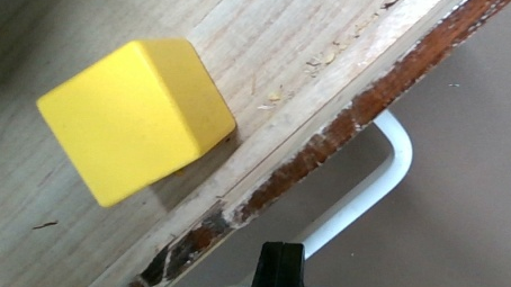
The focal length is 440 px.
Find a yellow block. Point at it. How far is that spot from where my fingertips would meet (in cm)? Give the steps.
Where the fingertips would meet: at (282, 274), depth ≈ 16.4 cm
Yellow block: at (137, 118), depth ≈ 16.2 cm
Ahead = object depth − fingertip depth = 16.2 − 16.4 = -0.2 cm
Right of the fingertips ≈ -5.4 cm
Down from the fingertips ≈ -5.9 cm
Distance = √(ahead² + right² + down²) = √((-0.2)² + (-5.4)² + (-5.9)²) = 8.0 cm
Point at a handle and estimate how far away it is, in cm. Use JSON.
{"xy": [379, 178], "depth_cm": 21.8}
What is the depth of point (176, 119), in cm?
16.2
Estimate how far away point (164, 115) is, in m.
0.162
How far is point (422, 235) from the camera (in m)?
0.328
